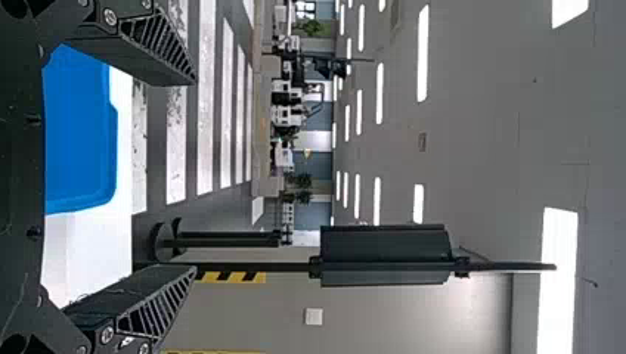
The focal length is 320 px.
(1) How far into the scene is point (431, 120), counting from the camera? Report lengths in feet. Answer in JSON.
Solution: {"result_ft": 13}
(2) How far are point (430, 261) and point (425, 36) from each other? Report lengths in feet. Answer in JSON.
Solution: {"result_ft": 12}
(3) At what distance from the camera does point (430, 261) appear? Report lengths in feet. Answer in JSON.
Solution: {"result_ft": 6}
